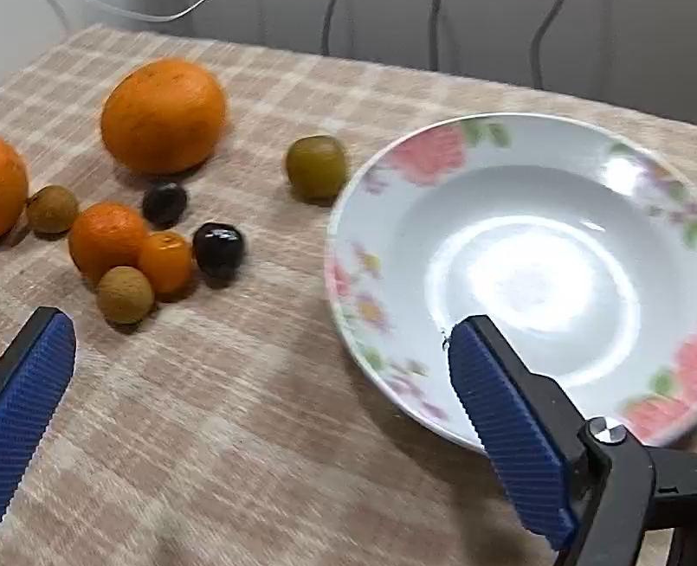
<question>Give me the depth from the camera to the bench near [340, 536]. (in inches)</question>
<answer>Its depth is about 6 in.</answer>
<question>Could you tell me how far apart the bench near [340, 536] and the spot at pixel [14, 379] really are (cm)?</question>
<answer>12 cm or so.</answer>
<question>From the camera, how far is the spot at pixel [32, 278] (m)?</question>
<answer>Maybe 0.23 m.</answer>
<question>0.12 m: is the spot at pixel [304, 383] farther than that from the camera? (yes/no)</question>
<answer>yes</answer>
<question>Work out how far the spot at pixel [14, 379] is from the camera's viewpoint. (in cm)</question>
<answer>Roughly 8 cm from the viewpoint.</answer>
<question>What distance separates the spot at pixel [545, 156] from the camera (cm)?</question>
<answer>It's roughly 25 cm from the lens.</answer>
